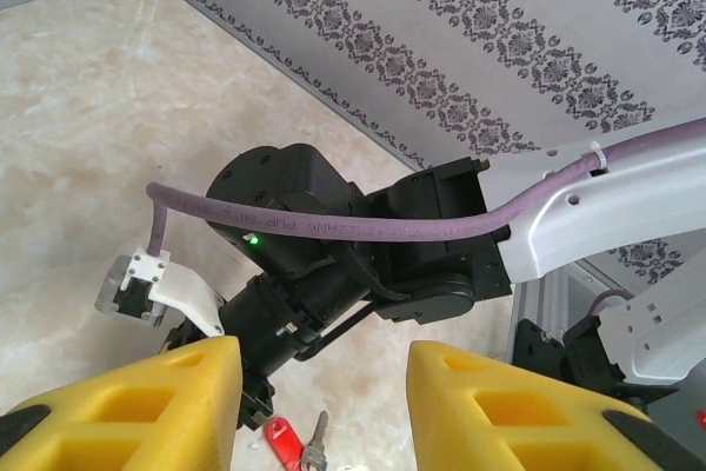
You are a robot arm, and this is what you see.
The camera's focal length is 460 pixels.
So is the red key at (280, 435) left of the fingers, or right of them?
left
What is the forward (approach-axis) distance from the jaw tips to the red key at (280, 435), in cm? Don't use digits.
eighteen centimetres
